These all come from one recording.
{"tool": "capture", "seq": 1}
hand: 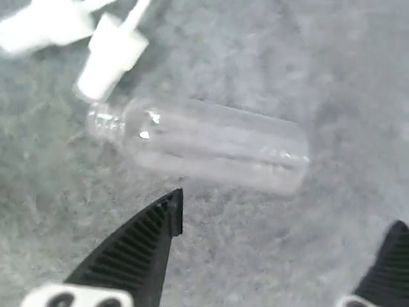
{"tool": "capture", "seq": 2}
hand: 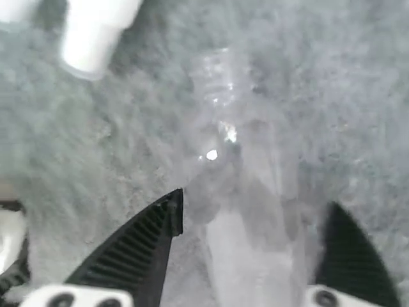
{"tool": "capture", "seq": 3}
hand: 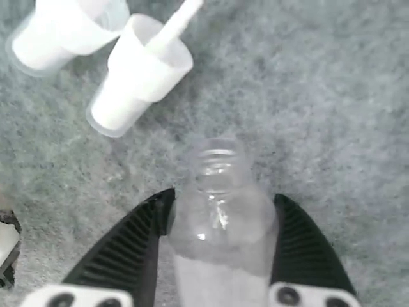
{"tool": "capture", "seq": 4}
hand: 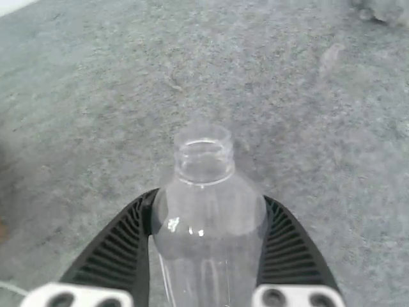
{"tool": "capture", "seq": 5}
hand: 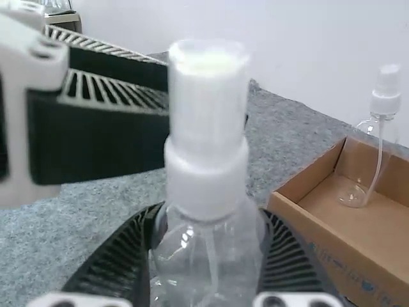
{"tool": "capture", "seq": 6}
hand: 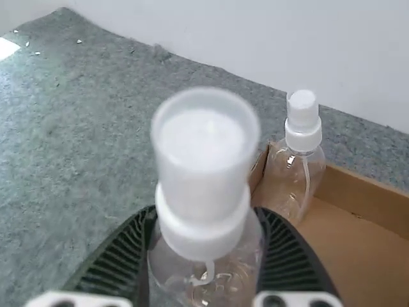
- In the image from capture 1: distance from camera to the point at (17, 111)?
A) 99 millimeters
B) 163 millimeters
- B
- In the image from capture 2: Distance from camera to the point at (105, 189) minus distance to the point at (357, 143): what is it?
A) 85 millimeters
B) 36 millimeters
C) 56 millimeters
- B
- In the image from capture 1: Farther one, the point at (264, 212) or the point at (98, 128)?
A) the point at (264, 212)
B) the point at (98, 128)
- A
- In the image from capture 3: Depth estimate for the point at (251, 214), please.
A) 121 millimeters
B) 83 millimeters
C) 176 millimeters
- A
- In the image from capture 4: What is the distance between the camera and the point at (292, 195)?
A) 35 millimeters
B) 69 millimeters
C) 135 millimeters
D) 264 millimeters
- D
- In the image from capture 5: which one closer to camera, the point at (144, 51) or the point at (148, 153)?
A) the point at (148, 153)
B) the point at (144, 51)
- A
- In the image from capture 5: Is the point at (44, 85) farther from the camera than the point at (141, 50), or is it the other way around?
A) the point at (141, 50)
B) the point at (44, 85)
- A
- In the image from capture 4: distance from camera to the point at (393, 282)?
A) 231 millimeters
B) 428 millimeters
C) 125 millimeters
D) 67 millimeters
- A
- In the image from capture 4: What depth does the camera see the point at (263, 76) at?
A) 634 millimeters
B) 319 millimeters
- B
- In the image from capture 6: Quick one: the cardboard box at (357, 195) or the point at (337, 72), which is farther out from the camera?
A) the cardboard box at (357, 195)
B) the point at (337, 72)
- B
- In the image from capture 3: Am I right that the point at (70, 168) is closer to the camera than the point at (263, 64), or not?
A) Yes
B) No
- B
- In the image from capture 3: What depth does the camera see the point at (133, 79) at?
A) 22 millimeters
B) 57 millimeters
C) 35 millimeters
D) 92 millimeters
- D
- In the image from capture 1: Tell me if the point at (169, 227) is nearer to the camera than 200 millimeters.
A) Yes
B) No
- A
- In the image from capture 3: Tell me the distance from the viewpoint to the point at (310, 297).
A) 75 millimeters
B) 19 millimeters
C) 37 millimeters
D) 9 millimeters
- A
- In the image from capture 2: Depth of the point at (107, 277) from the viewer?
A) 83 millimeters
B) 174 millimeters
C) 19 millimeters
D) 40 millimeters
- A
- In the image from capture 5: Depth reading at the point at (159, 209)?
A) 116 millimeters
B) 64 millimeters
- A
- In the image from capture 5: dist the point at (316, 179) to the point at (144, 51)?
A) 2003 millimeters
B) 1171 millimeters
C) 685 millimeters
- C
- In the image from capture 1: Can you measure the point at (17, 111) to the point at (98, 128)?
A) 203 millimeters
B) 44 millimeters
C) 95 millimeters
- B
